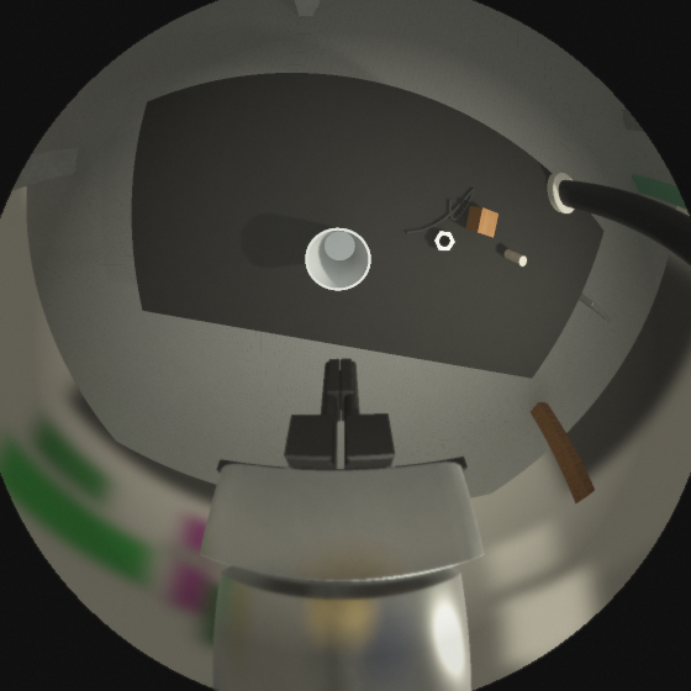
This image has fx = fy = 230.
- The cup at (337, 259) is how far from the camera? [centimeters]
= 36.0
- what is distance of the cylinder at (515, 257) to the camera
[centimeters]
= 31.1
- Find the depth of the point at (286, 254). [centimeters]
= 35.7
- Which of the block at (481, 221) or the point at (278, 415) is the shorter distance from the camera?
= block at (481, 221)
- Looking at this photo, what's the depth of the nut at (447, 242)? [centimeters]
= 33.4
